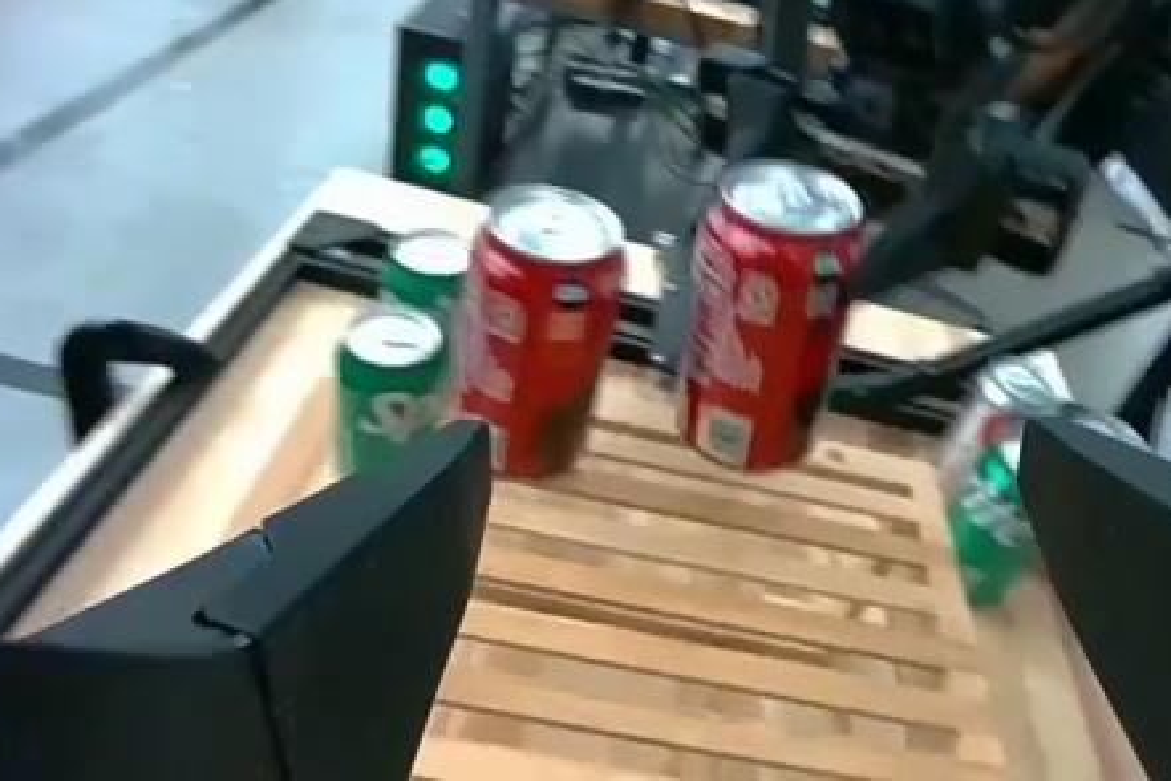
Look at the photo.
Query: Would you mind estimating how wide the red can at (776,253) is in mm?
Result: 58 mm
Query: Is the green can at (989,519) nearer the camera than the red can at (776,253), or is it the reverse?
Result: The red can
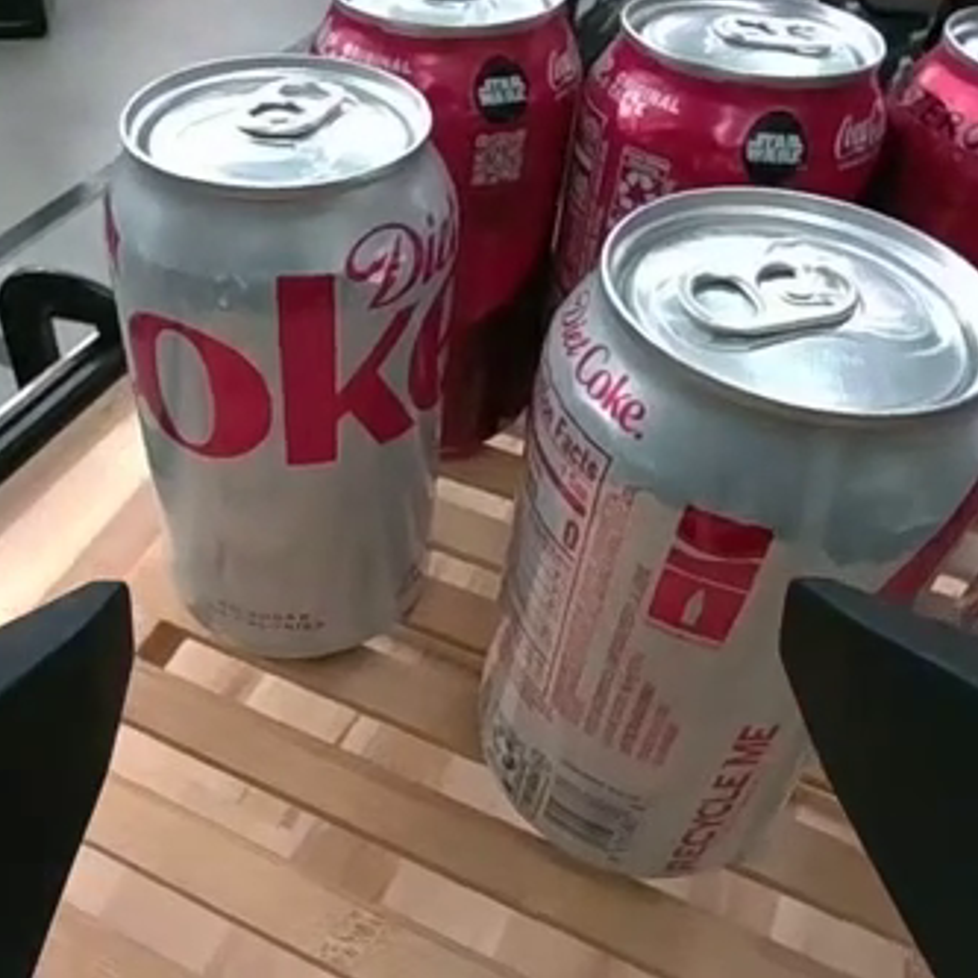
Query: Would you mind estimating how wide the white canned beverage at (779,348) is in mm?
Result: 59 mm
